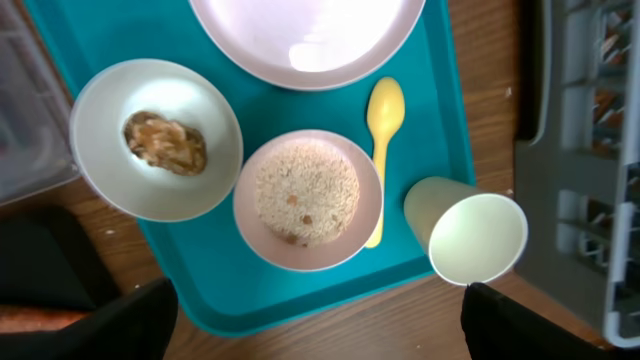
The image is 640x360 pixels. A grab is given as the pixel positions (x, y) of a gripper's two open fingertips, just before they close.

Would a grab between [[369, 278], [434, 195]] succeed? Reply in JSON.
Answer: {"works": false, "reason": "finger_hits_object"}

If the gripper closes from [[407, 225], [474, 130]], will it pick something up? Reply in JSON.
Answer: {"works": false, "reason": "finger_hits_object"}

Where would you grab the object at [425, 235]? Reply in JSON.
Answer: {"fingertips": [[419, 260], [494, 183]]}

